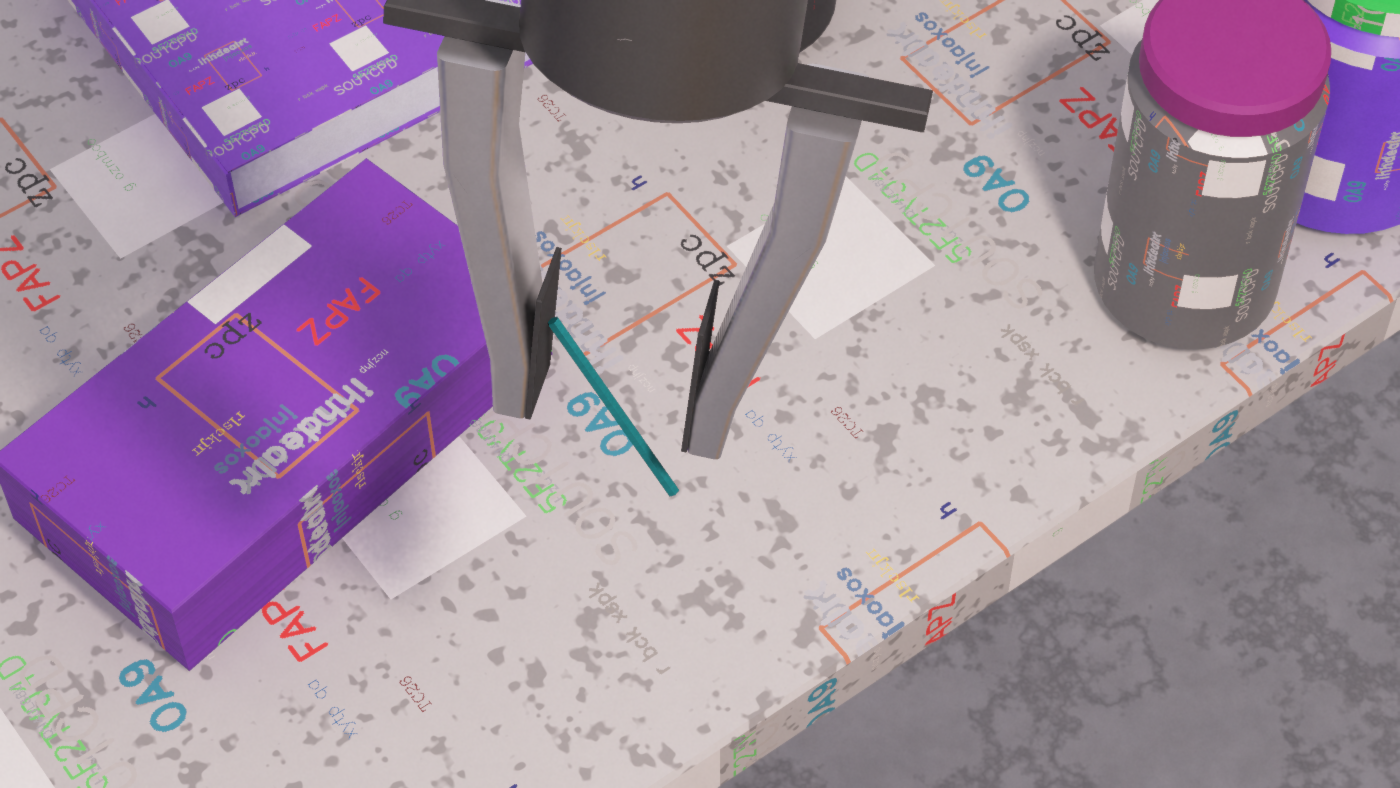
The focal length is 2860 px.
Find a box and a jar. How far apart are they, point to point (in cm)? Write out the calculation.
Box: pixel (261, 416), depth ≈ 96.0 cm
Jar: pixel (1211, 167), depth ≈ 93.4 cm
Gap across the image ≈ 32.4 cm
Depth gap = 96.0 − 93.4 = 2.6 cm
Total distance = √(gap across the image² + depth gap²) = √(32.4² + 2.6²) = 32.5 cm
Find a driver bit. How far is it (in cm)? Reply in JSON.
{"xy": [612, 406], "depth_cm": 75.1}
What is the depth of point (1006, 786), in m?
1.863
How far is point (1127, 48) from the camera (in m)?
1.105
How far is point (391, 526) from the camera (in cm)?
98.1
